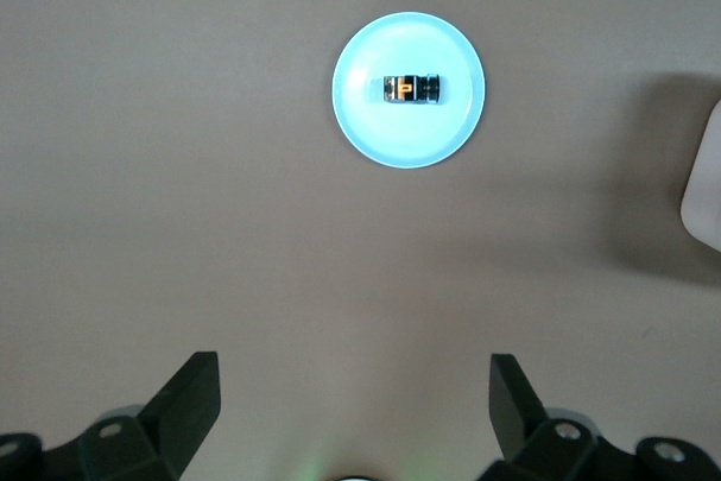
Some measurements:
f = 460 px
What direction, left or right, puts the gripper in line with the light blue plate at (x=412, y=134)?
right
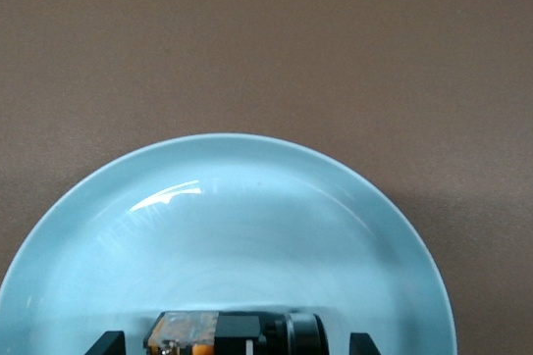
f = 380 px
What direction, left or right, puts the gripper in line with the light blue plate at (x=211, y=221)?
left
